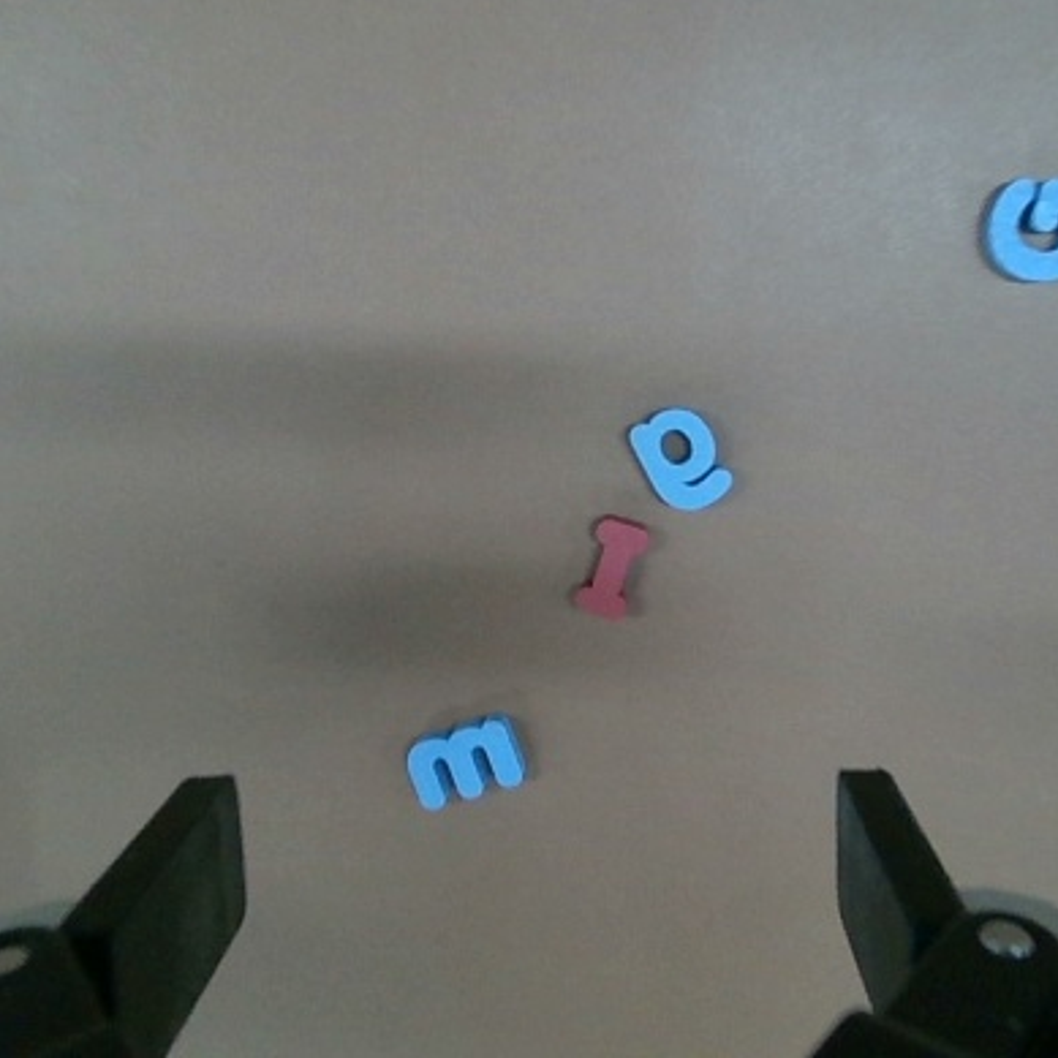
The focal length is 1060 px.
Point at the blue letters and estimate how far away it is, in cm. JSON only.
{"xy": [681, 461], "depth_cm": 33.5}
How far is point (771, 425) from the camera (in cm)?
33.5
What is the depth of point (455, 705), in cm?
35.3
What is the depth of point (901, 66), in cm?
31.9
